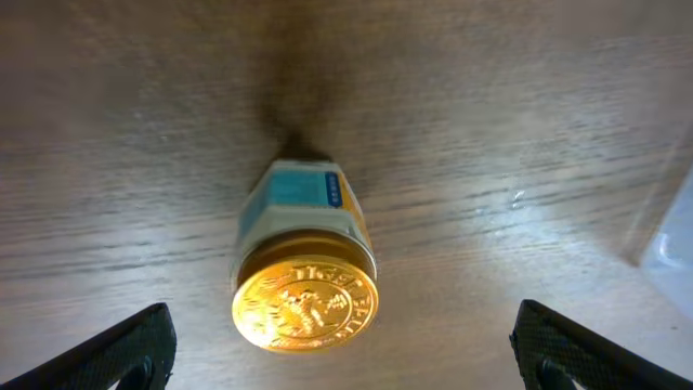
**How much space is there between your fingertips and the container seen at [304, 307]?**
1.2 cm

